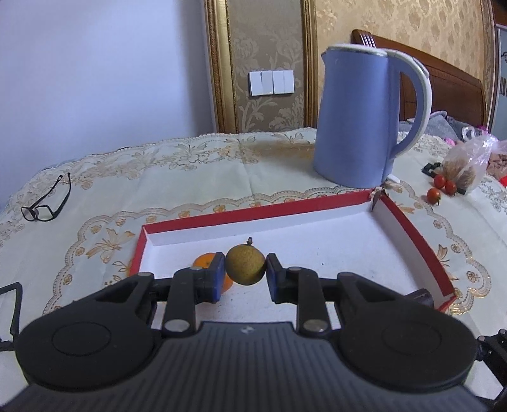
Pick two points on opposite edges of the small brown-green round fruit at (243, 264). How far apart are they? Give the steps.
Actual span ≈ 2.4 cm
Opposite edges: (228, 275), (261, 253)
Span in the image = √((261 - 228)² + (275 - 253)²) = 40 px
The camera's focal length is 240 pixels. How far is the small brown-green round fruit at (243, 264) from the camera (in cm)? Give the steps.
Distance = focal length × actual span / span in the image = 240 × 2.4 / 40 = 14.4 cm
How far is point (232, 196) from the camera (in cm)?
37.2
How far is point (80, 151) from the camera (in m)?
0.786
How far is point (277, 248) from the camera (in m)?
0.274
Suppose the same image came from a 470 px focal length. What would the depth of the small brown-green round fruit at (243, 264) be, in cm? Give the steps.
Distance = focal length × actual span / span in the image = 470 × 2.4 / 40 = 28.2 cm
